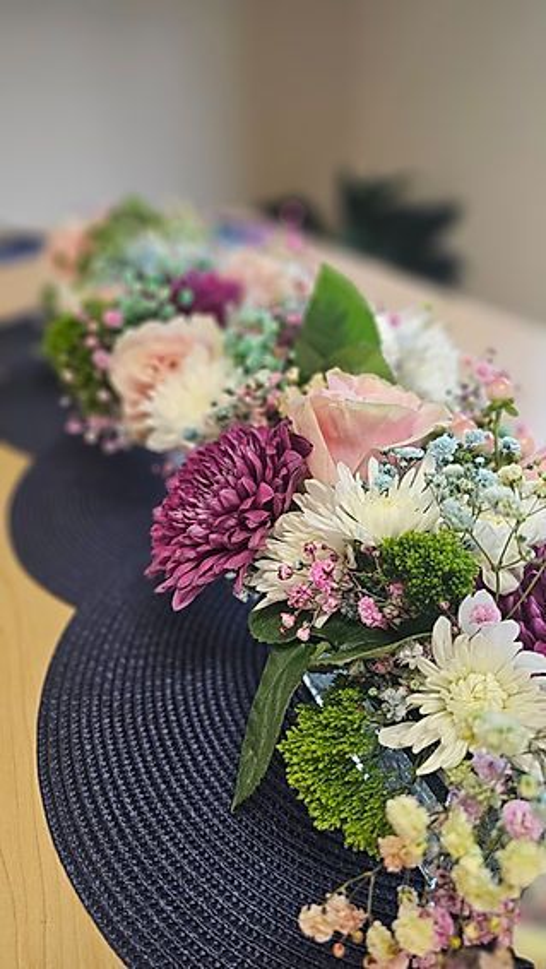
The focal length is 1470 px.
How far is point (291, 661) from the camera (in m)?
0.661
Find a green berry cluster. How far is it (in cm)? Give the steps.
Position in the image: (339, 767)
Opposite edges: (326, 695), (362, 850)
Size in pixels = √((362 − 326)² + (850 − 695)²) = 159 px
Physical size ≈ 6.9 cm
Depth = focal length × physical size / size in pixels = 1470 × 6.9 / 159 = 63.8 cm
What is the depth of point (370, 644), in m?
0.648
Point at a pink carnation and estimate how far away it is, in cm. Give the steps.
Position in the image: (225, 507)
Opposite edges: (160, 591), (288, 425)
Size in pixels = √((288 − 160)² + (591 − 425)²) = 210 px
Physical size ≈ 9.7 cm
Depth = focal length × physical size / size in pixels = 1470 × 9.7 / 210 = 67.9 cm
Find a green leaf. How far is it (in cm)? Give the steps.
Position in the image: (269, 714)
Opposite edges: (233, 808), (295, 646)
Size in pixels = √((295 − 233)² + (808 − 646)²) = 173 px
Physical size ≈ 7.9 cm
Depth = focal length × physical size / size in pixels = 1470 × 7.9 / 173 = 67.1 cm
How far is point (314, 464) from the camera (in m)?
0.694
